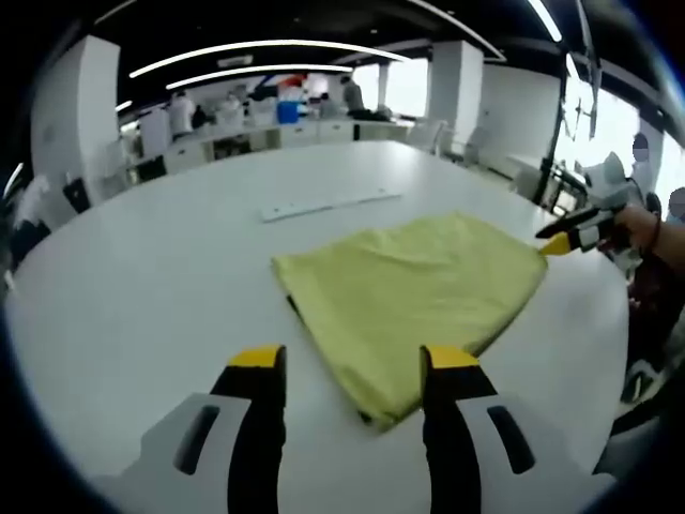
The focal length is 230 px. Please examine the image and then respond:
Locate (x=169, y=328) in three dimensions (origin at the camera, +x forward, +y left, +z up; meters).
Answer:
(0.174, 0.193, -0.081)

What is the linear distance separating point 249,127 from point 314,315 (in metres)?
2.183

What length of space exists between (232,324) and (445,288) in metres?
0.230

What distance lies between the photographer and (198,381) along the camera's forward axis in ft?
0.452

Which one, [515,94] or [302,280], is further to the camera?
[515,94]

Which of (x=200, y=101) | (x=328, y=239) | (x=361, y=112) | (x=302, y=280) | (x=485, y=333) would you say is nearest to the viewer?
(x=485, y=333)

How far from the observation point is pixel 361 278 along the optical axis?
0.250 meters

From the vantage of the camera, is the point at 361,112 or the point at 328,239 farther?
the point at 361,112

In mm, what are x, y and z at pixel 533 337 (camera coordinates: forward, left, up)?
(180, -205, -97)

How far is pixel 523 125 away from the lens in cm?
286.9

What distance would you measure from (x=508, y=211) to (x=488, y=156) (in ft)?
14.889

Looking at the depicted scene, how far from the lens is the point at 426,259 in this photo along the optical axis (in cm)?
28.2

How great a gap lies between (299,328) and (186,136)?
9.497 feet

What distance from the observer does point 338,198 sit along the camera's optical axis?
0.430 metres

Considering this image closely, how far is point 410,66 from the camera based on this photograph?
13.056 feet

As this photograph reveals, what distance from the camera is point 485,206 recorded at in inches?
18.24

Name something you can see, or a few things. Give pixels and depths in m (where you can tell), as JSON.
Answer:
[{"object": "folded yellow garment", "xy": [412, 295], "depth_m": 0.232}, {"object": "white table", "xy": [139, 278]}, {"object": "white power strip", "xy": [326, 203], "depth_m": 0.410}]

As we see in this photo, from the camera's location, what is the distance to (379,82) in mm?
4838
